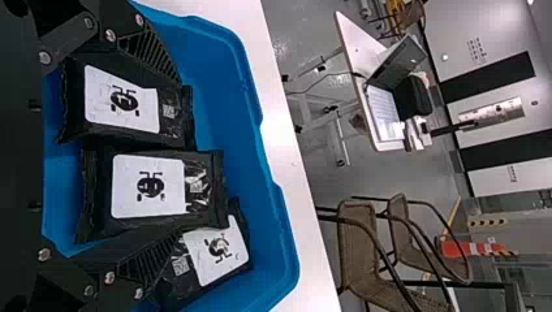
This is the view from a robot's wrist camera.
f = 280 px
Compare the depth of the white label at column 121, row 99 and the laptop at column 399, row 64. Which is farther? the laptop
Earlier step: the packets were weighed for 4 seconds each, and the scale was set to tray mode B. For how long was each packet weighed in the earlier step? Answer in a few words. 4 seconds
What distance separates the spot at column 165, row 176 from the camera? about 27.7 centimeters
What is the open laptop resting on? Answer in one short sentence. The laptop is on a white table.
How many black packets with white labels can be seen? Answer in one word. Three
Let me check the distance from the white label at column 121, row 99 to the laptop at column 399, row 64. about 117.4 centimeters
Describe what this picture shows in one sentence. A gripper's black fingers are around a blue bin of black packets with white labels, with a laptop on a table and wicker chairs in the room beyond.
